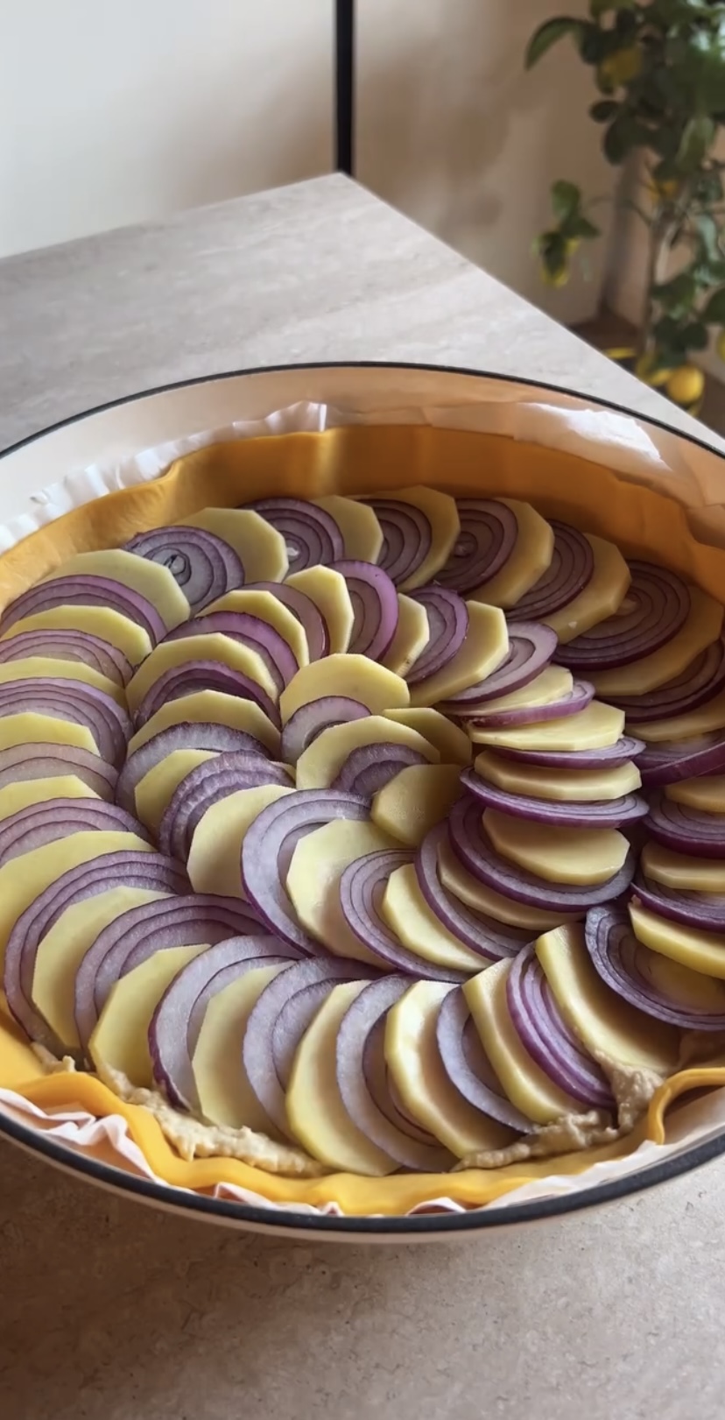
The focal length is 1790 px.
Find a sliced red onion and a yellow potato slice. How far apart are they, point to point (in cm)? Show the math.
Sliced red onion: pixel (151, 939), depth ≈ 58.2 cm
Yellow potato slice: pixel (327, 1098), depth ≈ 54.6 cm
Offset in the image plane ≈ 7.3 cm
Depth offset = 58.2 - 54.6 = 3.6 cm
Total distance = √(offset in the image plane² + depth offset²) = √(7.3² + 3.6²) = 8.1 cm
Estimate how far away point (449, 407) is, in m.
0.740
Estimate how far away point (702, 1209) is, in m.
0.558
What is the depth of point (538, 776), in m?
0.629
